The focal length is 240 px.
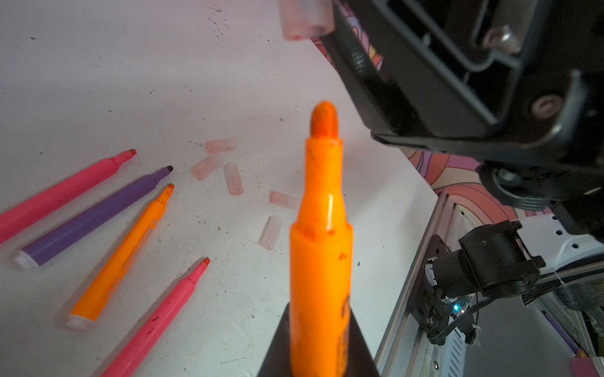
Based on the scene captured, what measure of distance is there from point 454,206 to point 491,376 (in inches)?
13.97

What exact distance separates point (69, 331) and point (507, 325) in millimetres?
658

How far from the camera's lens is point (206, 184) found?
278mm

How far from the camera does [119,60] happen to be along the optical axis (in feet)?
0.977

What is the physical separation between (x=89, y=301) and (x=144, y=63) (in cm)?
27.0

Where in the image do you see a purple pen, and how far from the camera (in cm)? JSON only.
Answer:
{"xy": [94, 216], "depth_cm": 20.1}

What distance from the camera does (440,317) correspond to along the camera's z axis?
352 millimetres

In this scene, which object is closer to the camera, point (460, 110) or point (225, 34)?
point (460, 110)

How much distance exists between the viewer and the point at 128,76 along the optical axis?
0.293m

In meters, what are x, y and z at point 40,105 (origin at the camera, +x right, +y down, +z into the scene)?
(-0.239, -0.072, 0.231)

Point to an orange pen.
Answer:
(320, 231)

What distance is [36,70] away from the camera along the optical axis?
244 millimetres

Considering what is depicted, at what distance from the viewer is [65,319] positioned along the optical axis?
0.175 meters

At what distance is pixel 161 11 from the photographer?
15.09 inches

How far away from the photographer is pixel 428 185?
1.960 feet

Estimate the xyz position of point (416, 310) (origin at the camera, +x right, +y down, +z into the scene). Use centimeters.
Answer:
(16.7, 16.5, 34.0)

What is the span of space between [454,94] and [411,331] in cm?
35.4

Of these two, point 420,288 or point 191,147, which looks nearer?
point 191,147

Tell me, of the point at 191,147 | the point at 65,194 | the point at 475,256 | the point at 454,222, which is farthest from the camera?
the point at 454,222
